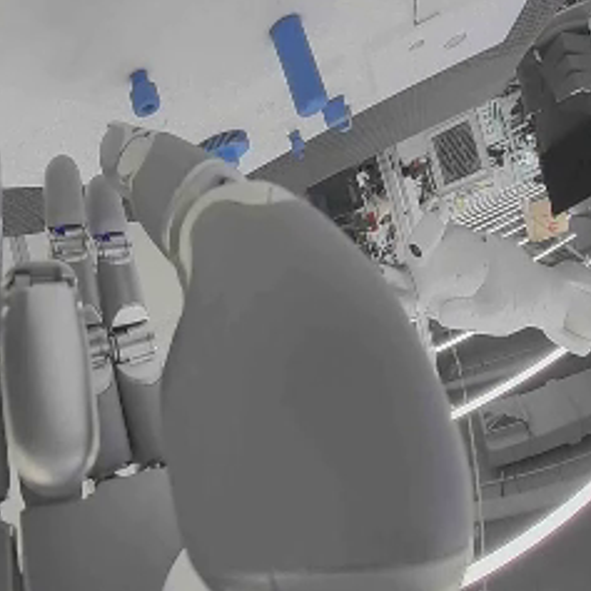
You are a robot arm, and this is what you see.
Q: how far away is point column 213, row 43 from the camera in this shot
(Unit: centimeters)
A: About 14 cm.
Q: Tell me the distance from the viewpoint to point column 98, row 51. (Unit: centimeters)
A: Somewhere near 10 cm.
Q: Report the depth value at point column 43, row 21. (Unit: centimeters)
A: 7 cm from the camera.
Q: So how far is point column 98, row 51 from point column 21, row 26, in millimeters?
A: ~35 mm
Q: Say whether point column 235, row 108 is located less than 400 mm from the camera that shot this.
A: Yep.
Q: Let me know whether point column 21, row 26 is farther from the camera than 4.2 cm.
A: Yep.
